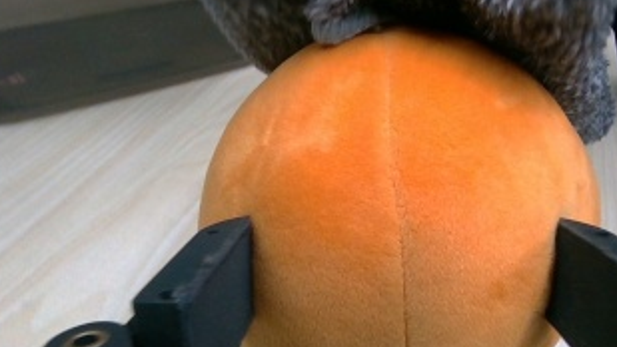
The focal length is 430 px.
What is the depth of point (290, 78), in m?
0.089
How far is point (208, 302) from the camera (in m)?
0.067
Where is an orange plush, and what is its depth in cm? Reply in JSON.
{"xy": [400, 164], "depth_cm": 7.6}
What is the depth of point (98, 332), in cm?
6.2
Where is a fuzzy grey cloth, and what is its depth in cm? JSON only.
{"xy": [540, 16], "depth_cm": 9.4}
